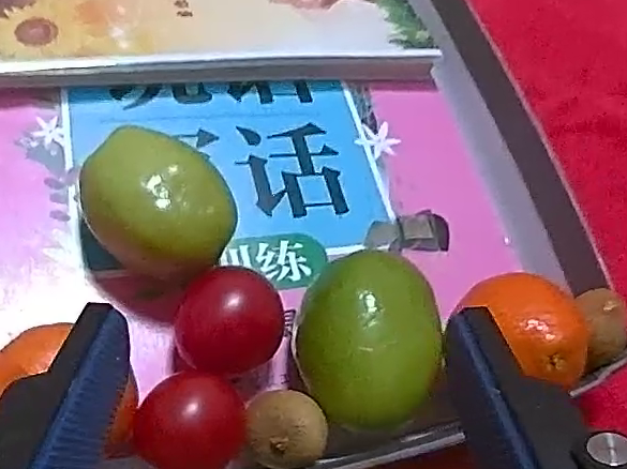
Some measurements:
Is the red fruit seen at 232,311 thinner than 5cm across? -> yes
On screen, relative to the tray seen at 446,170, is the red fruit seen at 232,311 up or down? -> down
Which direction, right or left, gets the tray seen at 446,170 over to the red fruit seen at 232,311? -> left
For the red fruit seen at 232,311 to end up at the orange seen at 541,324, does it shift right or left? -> right
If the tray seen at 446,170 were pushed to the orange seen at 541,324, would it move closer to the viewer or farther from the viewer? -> closer
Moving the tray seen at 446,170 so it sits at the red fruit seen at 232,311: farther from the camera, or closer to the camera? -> closer
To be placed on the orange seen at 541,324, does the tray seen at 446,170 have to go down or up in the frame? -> down
